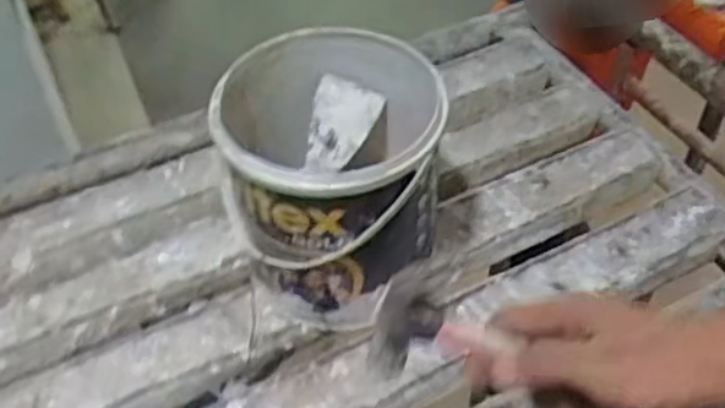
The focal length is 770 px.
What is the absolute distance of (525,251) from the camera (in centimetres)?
76.3

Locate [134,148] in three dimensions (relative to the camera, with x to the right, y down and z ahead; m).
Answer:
(-0.252, -0.061, 0.858)

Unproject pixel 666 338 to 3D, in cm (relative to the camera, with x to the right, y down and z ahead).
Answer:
(15.6, 6.9, 39.3)

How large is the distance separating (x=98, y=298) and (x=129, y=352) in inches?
2.97

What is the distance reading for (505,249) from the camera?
762 millimetres

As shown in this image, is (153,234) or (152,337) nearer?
(152,337)

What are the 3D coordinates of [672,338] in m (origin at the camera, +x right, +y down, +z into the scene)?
(0.159, 0.069, 0.391)

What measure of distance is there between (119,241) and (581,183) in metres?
0.474

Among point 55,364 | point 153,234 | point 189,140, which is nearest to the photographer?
point 55,364

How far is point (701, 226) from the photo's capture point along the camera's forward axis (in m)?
0.741

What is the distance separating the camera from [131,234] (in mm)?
778

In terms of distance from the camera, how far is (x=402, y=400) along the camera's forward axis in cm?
64.4

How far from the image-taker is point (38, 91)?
1.810 m

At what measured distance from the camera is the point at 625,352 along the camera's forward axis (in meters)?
0.391

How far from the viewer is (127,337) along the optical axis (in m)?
0.684

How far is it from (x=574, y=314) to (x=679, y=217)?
389 mm

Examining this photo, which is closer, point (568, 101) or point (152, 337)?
point (152, 337)

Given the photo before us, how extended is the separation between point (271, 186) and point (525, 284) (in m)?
0.278

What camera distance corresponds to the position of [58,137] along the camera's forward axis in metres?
1.873

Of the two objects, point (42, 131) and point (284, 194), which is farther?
point (42, 131)

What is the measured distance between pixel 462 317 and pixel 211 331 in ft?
0.735

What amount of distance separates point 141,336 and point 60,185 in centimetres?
22.8

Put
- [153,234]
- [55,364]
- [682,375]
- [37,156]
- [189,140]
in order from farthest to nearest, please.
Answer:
[37,156] → [189,140] → [153,234] → [55,364] → [682,375]
